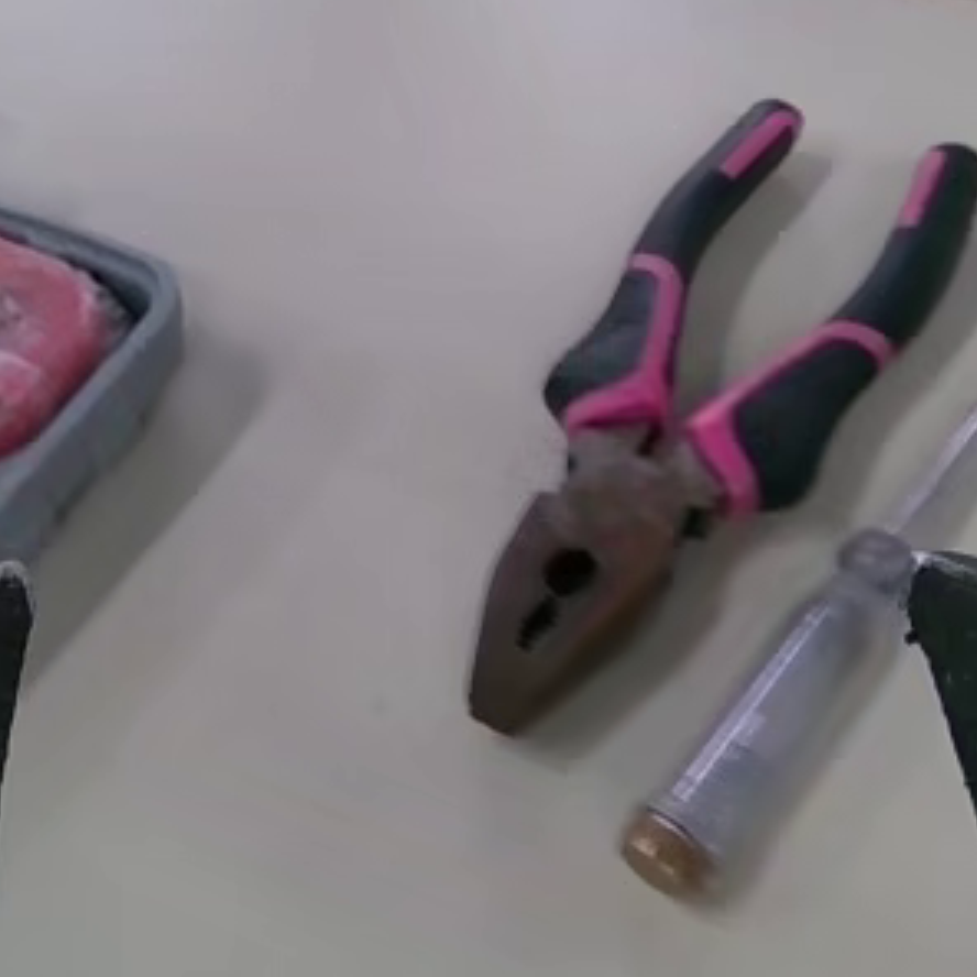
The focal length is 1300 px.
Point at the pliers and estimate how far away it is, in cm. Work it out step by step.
Pixel: (645, 486)
Edge pixels: (586, 337), (805, 491)
Size in pixels = sqrt((805 - 586)^2 + (491 - 337)^2) = 268 px
Real size ≈ 4.7 cm
Depth = focal length * real size / size in pixels = 1300 * 4.7 / 268 = 22.8 cm
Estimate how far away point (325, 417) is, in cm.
24.6
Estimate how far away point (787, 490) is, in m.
0.215
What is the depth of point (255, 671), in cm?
21.4
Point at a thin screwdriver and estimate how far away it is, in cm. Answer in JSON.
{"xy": [698, 833], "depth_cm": 18.2}
